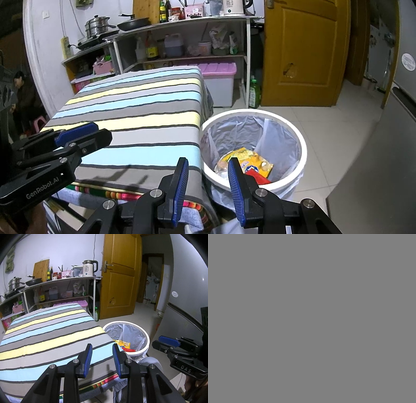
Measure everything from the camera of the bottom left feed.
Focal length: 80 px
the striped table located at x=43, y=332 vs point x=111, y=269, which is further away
Point x=111, y=269.
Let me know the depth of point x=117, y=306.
140.9 cm.
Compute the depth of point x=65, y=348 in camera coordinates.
22.5 cm.
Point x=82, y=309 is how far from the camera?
48.2 cm.
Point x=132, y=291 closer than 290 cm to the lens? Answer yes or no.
Yes.
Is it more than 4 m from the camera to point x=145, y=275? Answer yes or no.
No.
